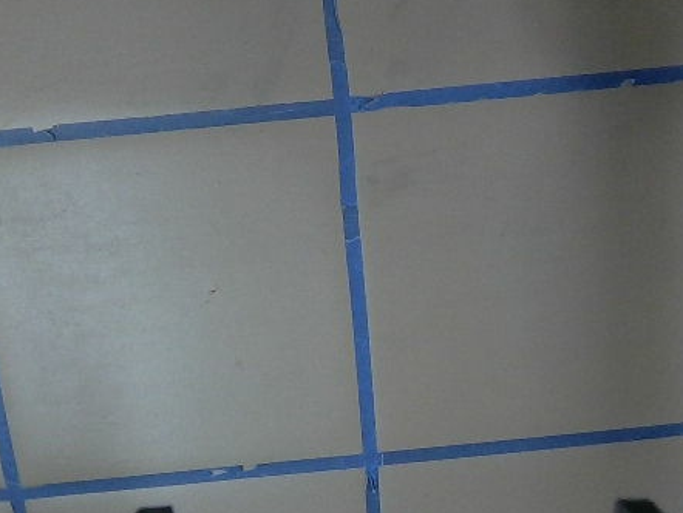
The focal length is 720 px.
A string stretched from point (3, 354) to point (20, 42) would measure 198 mm.
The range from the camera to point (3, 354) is 468 mm.
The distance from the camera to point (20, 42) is 427 mm.
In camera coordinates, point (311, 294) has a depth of 466 mm.
